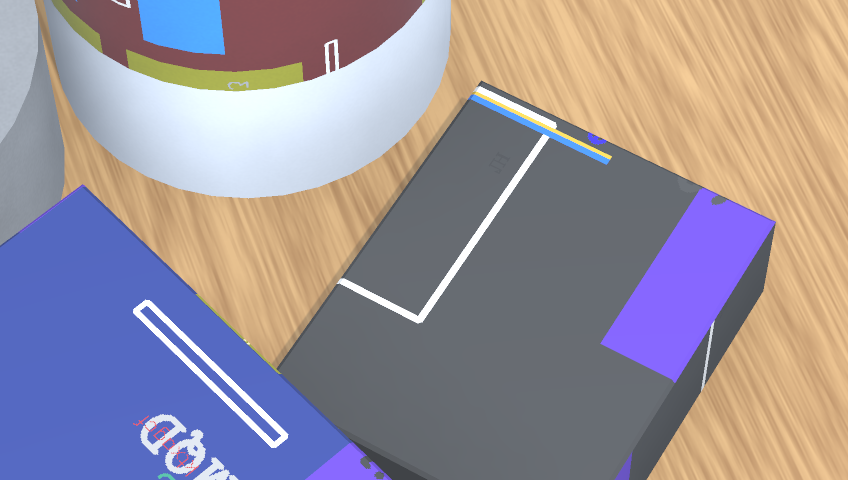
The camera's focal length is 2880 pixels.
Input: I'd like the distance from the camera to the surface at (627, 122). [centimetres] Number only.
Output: 62.6
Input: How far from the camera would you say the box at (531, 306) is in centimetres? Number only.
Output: 56.8
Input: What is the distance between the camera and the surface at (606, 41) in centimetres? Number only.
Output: 63.7
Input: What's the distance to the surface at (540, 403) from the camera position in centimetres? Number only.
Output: 55.6
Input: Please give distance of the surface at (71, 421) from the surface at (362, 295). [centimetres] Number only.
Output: 7.4
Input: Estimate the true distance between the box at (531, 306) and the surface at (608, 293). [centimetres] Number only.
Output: 1.6
